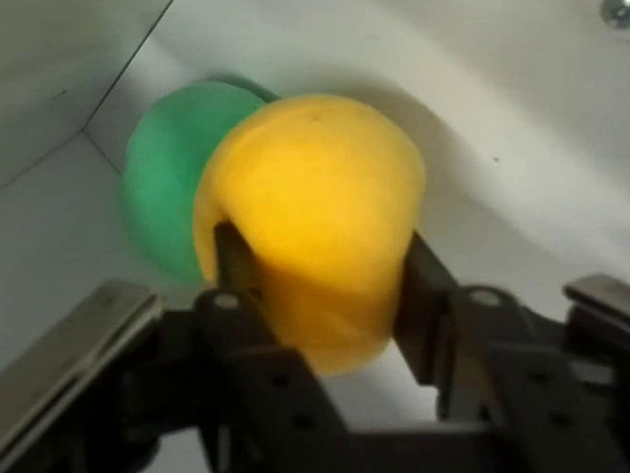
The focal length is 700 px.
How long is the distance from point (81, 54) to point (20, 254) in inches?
5.38

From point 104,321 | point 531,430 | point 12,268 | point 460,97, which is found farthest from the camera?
point 12,268

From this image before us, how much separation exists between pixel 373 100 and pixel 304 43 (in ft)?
0.089

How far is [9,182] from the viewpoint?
311 mm

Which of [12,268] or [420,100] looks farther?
[12,268]

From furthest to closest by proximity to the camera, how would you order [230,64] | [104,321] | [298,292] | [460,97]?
[230,64], [460,97], [298,292], [104,321]

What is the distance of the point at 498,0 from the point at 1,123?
14.6cm

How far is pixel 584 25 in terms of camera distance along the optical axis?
0.156m

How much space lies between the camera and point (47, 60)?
187 mm

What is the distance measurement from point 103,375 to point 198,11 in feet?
0.523

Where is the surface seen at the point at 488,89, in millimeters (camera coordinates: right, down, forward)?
(42, -36, 180)

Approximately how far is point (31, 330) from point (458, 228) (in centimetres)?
19.6

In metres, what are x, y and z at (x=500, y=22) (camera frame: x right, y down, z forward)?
(0.041, -0.049, 0.166)

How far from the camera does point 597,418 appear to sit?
9.5 cm

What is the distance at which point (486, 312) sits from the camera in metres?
0.130

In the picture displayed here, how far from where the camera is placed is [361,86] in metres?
0.205

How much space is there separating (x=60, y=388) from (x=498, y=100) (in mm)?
127

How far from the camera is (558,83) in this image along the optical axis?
0.168 m

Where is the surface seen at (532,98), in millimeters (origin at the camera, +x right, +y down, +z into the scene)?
(50, -33, 174)

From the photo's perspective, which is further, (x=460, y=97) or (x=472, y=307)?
(x=460, y=97)

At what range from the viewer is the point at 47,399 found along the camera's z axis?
97mm

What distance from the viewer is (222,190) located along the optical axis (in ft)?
0.539

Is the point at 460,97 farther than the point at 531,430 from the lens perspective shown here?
Yes
